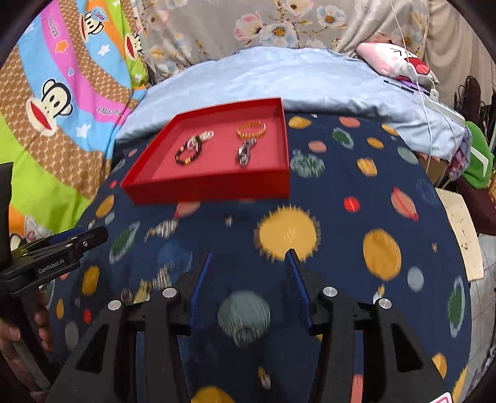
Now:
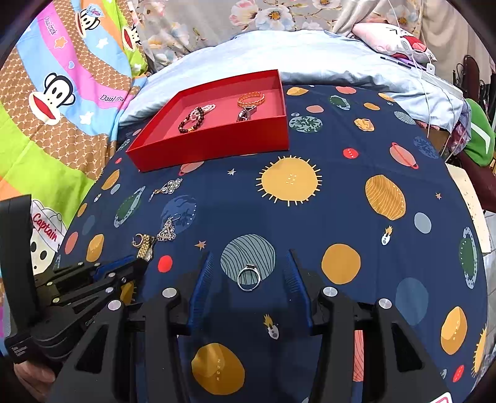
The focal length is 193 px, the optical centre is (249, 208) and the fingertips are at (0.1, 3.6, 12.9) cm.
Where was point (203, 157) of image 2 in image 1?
[199, 198]
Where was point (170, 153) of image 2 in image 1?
[165, 191]
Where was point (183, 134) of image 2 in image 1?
[180, 174]
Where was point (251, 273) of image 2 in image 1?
[247, 331]
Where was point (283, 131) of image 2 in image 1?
[285, 181]
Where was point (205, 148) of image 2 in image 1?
[202, 191]
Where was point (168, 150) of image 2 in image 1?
[163, 189]
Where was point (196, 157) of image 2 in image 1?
[192, 198]
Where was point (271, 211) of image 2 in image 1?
[268, 271]
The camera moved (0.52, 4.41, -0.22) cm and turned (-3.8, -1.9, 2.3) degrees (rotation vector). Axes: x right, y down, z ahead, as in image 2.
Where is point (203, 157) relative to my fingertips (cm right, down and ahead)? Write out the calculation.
Match in image 1: (199, 198)
Lens distortion: too large to triangulate
Depth by eye: about 24.9 cm
Right of the camera: about -6.2 cm
Down from the camera: about -7.0 cm
From the fingertips = (right, down, depth) - fingertips = (-6.2, -7.0, 24.9) - (0.1, 3.6, 12.9) = (-6.3, -10.6, 12.0) cm
Is that point where the fingertips would close? no
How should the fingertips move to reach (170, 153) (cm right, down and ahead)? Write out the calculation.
Match in image 1: (165, 191)
Lens distortion: too large to triangulate
Depth by eye: about 24.6 cm
Right of the camera: about -11.1 cm
Down from the camera: about -7.8 cm
From the fingertips = (right, down, depth) - fingertips = (-11.1, -7.8, 24.6) - (0.1, 3.6, 12.9) = (-11.2, -11.4, 11.7) cm
Is that point where the fingertips would close? no
